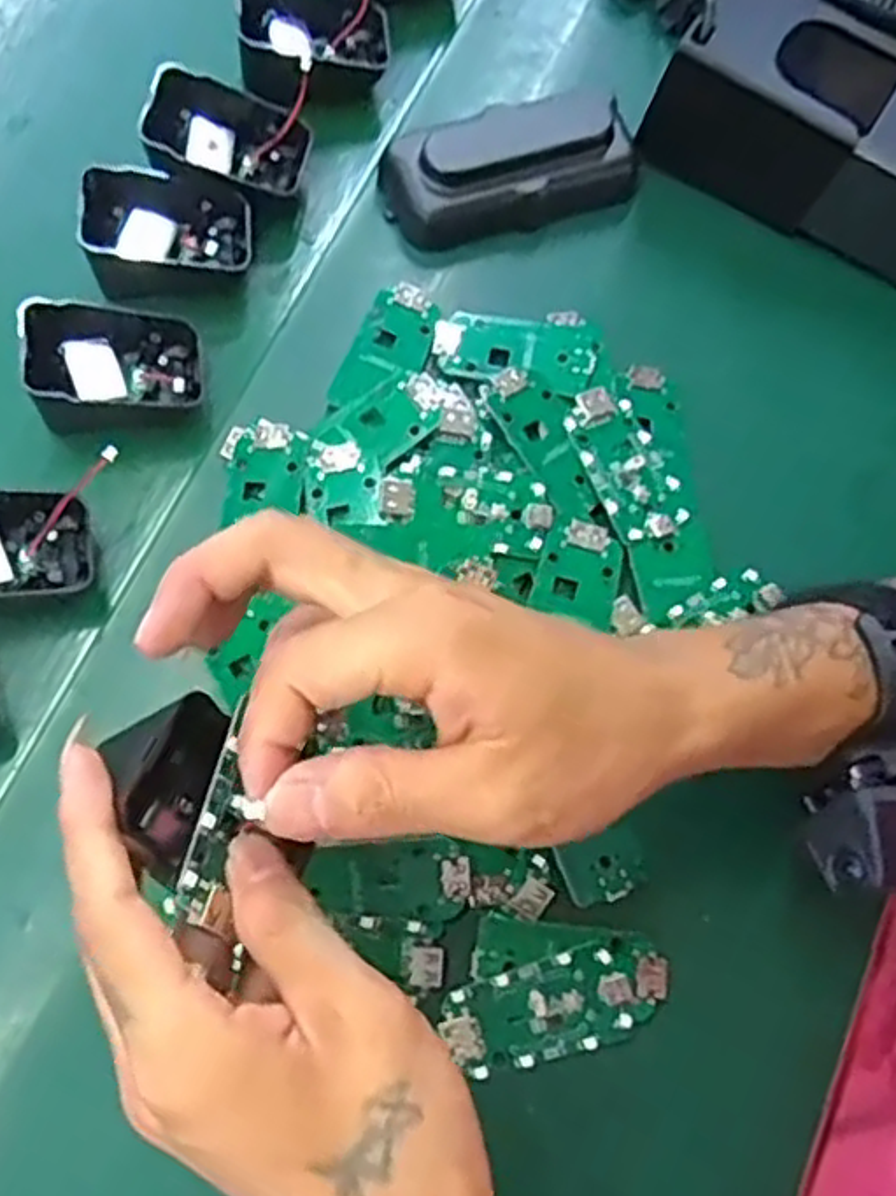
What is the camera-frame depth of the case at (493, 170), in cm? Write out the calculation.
Edges: (384, 205), (627, 131)
True size across the line of sight ≈ 10.9 cm
Size in the image = sqrt((627 - 384)^2 + (205 - 131)^2) = 254 px
Focal length ≈ 1000 px
Depth = focal length * true size / size in the image = 1000 * 10.9 / 254 = 42.9 cm
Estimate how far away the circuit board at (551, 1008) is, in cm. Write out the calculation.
Edges: (442, 1040), (669, 965)
True size across the line of sight ≈ 7.9 cm
Size in the image = sqrt((669 - 442)^2 + (1040 - 965)^2) = 239 px
Depth = focal length * true size / size in the image = 1000 * 7.9 / 239 = 33.1 cm
